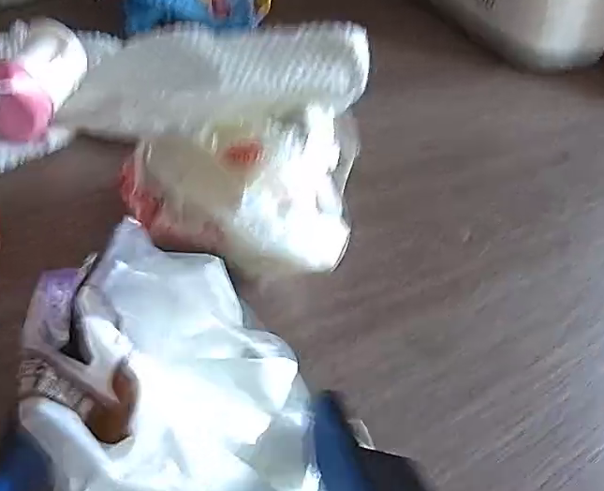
quick q: point (411, 343) farther from cam than point (459, 201)? Write 1 for yes and 0 for no.
0
From the camera, how far is point (29, 173)? Use centimeters. Roughly is fine. Reply in plain English.
About 19 cm.
Does point (559, 2) lie beyond 50 cm of the camera? Write 1 for yes and 0 for no.
0
In terms of distance from the camera, does point (369, 115) exceed point (118, 99)? Write 1 for yes and 0 for no.
1
Using depth, how far is point (369, 115) from point (118, 99)? Use centimeters. Roughly is fine. Reply in plain English.
My estimate is 11 cm.
Report the depth value at point (474, 149). Use centimeters. Roughly is fine. Reply in plain English.
About 25 cm from the camera.
